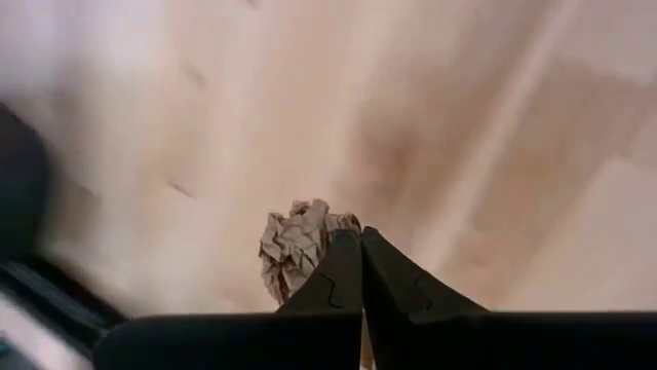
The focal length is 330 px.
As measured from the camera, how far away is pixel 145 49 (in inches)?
10.43

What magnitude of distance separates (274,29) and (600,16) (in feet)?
0.588

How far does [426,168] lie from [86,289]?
39.2cm

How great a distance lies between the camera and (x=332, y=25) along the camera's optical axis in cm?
20.5

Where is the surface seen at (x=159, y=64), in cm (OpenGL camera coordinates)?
(-13.7, 9.9, -26.3)

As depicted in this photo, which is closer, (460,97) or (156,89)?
(460,97)

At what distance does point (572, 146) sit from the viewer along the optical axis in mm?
172

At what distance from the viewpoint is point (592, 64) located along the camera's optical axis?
16.1 centimetres

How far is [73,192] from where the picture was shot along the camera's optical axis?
0.340 m

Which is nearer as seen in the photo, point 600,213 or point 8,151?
point 600,213

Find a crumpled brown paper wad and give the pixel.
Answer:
[300, 244]

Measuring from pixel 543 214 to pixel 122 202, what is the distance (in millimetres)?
344

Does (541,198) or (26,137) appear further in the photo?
(26,137)

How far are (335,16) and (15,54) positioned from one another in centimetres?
34.2

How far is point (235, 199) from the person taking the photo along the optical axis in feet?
0.861

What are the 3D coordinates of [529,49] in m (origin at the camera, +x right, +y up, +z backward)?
(0.102, 0.071, -0.170)

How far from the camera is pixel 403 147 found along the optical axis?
20.5cm

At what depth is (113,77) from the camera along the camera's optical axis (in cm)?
28.5
